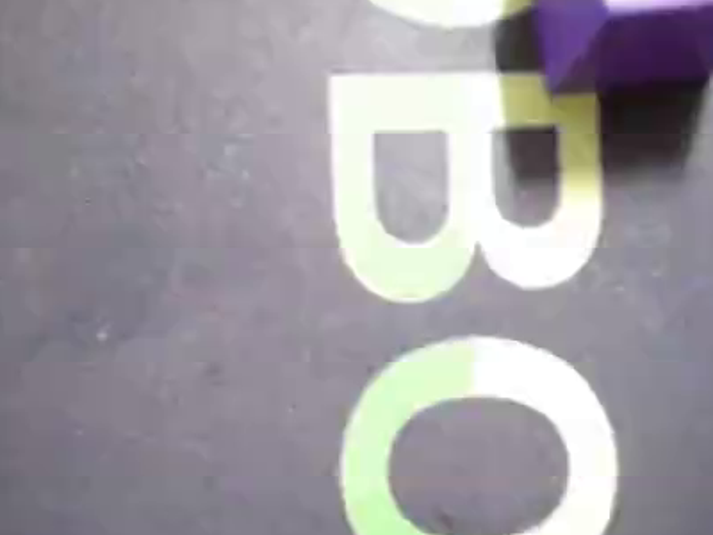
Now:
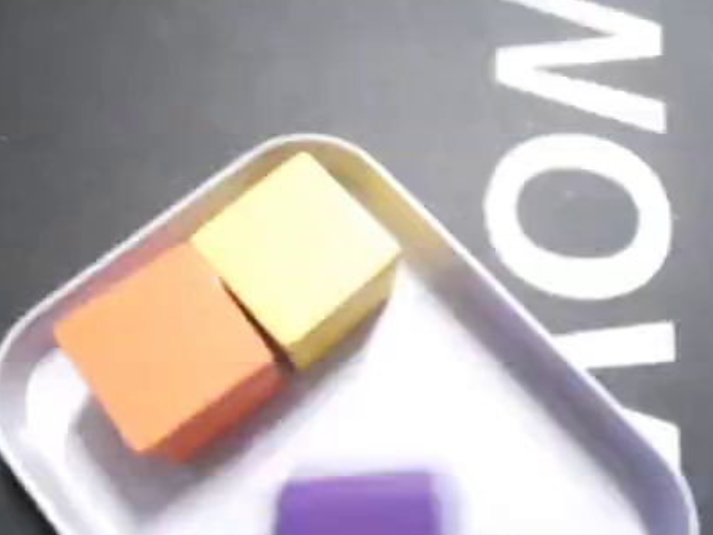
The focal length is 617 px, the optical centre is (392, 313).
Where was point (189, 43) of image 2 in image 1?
out of view
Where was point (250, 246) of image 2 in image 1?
out of view
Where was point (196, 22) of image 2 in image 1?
out of view
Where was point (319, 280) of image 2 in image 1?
out of view
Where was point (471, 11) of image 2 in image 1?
out of view
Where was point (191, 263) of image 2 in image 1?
out of view
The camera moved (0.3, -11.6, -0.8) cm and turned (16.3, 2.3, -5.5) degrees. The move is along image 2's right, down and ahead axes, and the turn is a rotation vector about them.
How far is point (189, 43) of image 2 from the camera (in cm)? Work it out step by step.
In image 1: out of view, so can't triangulate
Depth ≈ 12.4 cm
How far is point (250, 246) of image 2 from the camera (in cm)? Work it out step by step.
In image 1: out of view, so can't triangulate
Depth ≈ 9.5 cm
